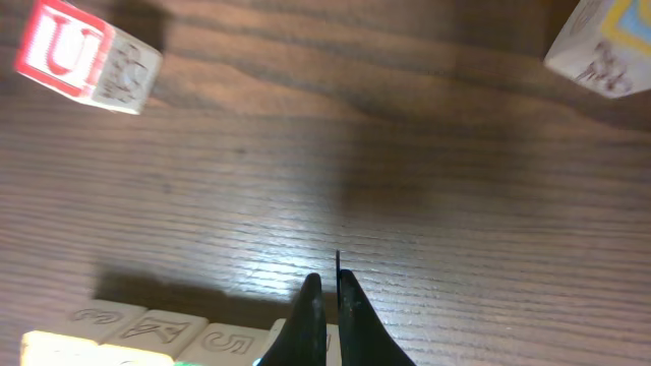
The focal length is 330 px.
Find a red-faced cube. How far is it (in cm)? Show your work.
Position in the image: (82, 57)
Edges: (69, 97), (105, 22)
Span in pixels = sqrt((105 - 69)^2 + (97 - 22)^2) = 83 px
Actual span ≈ 3.0 cm
Depth = focal length * actual span / span in pixels = 330 * 3.0 / 83 = 11.9 cm
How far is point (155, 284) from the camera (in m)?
0.150
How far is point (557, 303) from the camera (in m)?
0.128
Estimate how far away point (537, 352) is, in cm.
13.0
